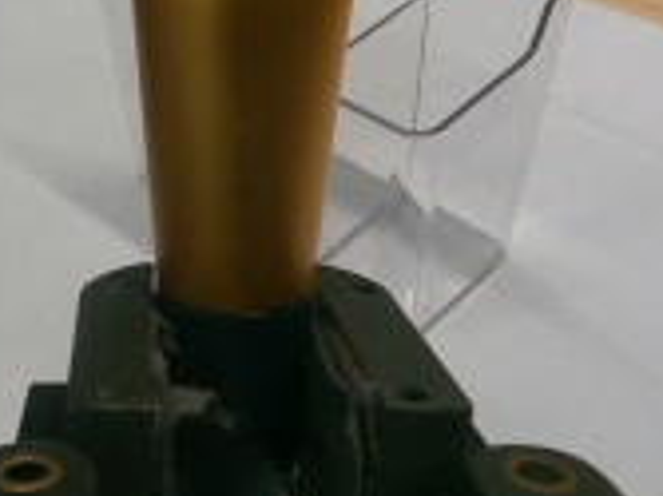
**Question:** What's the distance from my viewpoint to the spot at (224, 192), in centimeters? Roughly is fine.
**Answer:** 9 cm.

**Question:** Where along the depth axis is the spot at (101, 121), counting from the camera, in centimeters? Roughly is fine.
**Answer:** 35 cm.

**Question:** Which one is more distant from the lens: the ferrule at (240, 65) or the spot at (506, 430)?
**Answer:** The spot at (506, 430).

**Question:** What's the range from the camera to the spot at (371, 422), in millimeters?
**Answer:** 79 mm.

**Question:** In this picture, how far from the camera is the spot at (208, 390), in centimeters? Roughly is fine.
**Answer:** 9 cm.

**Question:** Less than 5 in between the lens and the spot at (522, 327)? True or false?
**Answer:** False.

